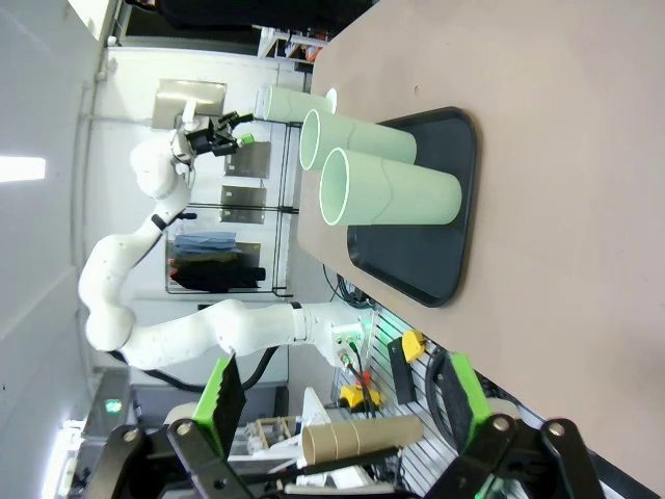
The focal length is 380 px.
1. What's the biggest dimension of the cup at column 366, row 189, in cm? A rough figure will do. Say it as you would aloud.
seventeen centimetres
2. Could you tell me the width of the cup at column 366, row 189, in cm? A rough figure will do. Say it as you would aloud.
seven centimetres
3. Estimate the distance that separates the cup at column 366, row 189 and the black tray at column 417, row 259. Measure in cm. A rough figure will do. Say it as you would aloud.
nineteen centimetres
